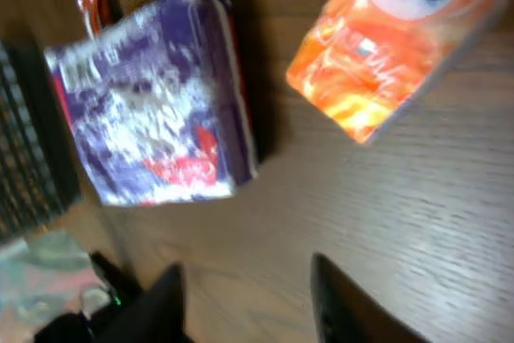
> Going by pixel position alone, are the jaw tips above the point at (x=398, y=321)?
yes
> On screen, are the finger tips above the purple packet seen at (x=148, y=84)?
no
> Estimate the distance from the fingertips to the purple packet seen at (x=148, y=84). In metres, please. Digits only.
0.127
